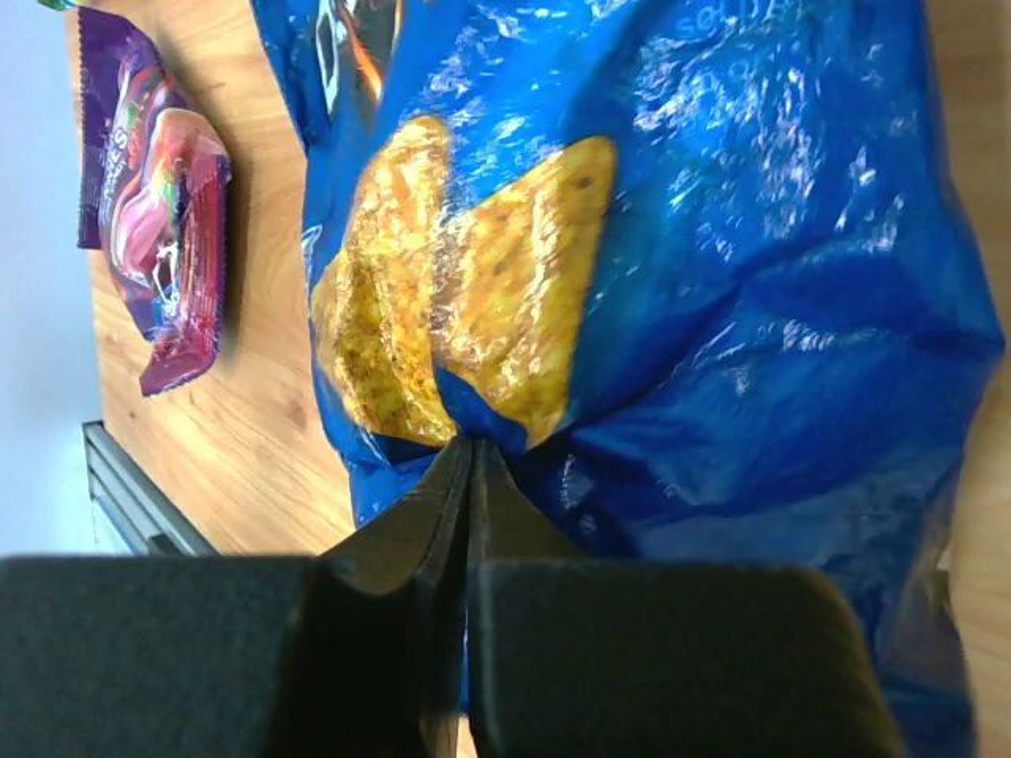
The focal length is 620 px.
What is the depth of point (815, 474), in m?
0.098
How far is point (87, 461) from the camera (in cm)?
58.2
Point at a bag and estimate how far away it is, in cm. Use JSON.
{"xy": [643, 243], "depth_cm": 10.2}
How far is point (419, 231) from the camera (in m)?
0.118
